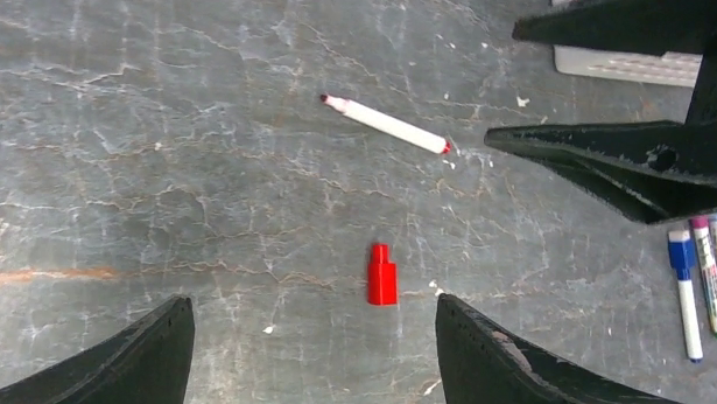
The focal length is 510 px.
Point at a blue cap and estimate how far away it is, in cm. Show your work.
Position in the image: (681, 244)
Opposite edges: (682, 230), (682, 279)
Apparent size = 279 - 230 = 49 px
Real size: about 4.0 cm
Depth = focal length * real size / apparent size = 510 * 4.0 / 49 = 41.6 cm
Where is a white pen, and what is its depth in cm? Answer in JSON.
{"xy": [351, 110], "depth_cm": 27.6}
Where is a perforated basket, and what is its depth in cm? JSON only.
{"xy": [670, 69], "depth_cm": 34.6}
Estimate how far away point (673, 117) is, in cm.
40.8
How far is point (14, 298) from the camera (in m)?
0.215
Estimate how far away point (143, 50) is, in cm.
23.7
